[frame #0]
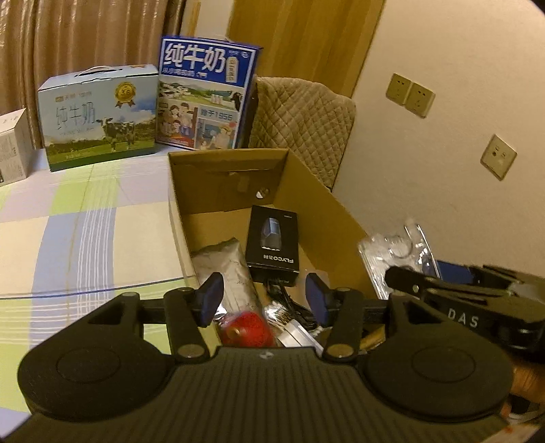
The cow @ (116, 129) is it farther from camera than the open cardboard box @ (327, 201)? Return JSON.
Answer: {"result": true}
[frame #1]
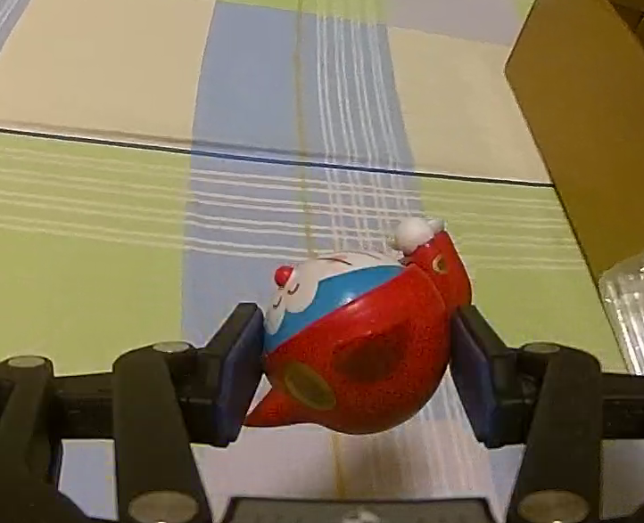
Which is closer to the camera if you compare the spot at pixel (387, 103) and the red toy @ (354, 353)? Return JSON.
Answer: {"result": "red toy @ (354, 353)"}
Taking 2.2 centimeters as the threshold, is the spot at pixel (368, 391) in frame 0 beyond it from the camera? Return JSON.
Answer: {"result": true}
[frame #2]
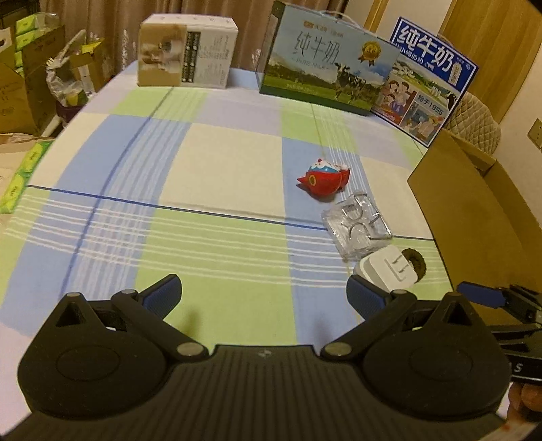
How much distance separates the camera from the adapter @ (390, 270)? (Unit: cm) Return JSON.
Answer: {"result_cm": 24.3}
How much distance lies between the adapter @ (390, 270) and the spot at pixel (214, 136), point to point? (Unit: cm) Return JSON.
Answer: {"result_cm": 29.1}
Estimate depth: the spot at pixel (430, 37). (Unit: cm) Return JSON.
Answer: {"result_cm": 37.6}
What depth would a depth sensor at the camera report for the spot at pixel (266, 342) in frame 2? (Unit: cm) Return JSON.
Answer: {"result_cm": 19.7}
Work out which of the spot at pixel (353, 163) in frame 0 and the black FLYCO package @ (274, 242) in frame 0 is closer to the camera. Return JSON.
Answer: {"result": "black FLYCO package @ (274, 242) in frame 0"}
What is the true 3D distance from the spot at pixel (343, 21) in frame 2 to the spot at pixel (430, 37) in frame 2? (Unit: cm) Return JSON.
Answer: {"result_cm": 23.2}
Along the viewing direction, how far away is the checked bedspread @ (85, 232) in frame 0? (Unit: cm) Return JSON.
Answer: {"result_cm": 35.0}
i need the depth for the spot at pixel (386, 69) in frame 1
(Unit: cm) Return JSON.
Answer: {"result_cm": 49.2}
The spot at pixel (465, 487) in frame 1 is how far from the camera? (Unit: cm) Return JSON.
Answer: {"result_cm": 30.0}
